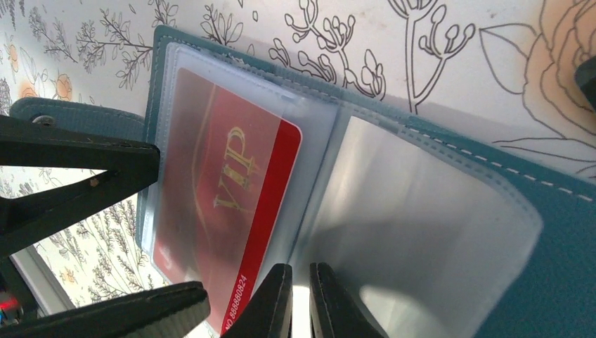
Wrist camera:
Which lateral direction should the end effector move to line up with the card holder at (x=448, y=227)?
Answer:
Right.
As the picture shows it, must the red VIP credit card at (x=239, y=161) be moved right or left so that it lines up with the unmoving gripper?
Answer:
Right.
